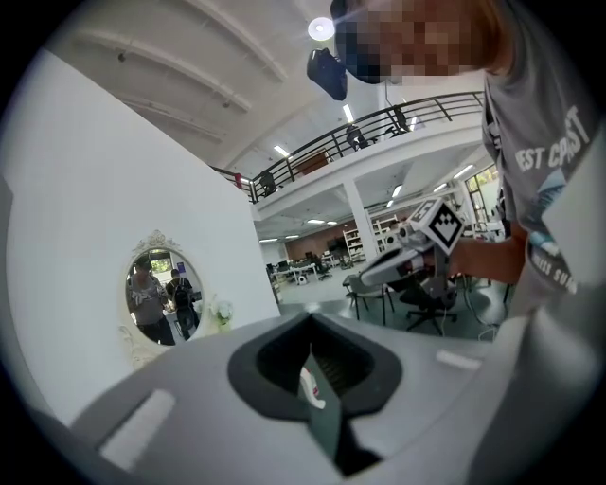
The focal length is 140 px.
closest to lens, pixel (299, 160) or pixel (380, 275) ... pixel (380, 275)
distance between pixel (428, 263) and pixel (240, 161) ... 5.69 m
range offset pixel (369, 120) behind pixel (428, 263) ... 2.17 m
